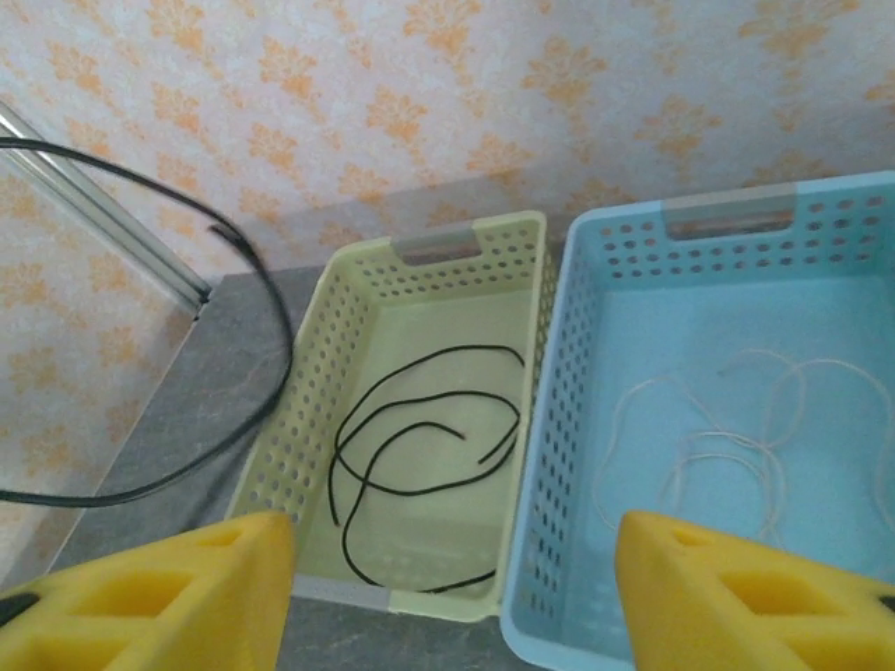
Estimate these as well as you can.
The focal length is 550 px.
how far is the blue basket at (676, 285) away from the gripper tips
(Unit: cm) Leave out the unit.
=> 38.4
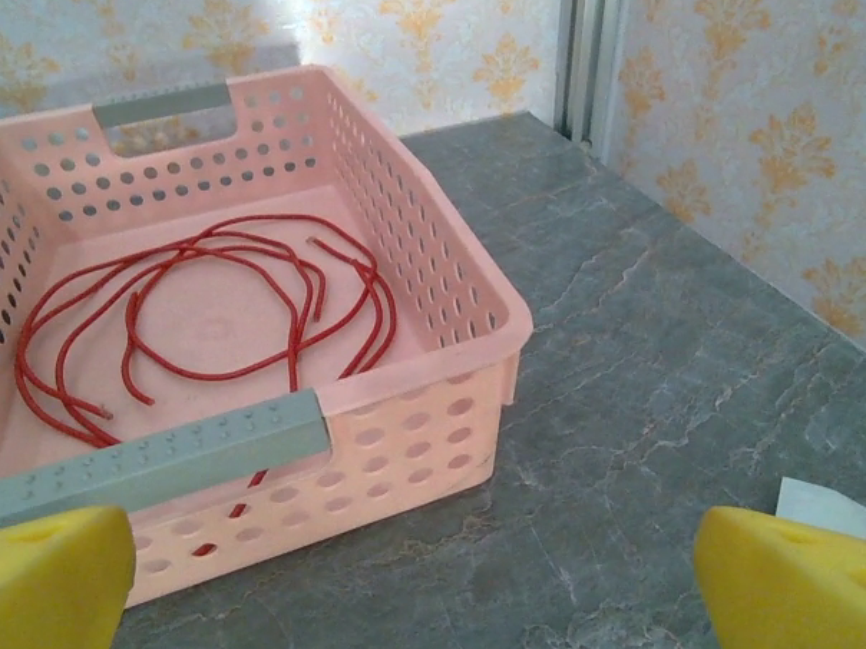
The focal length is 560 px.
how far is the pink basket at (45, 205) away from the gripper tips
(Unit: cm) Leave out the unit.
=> 36.4
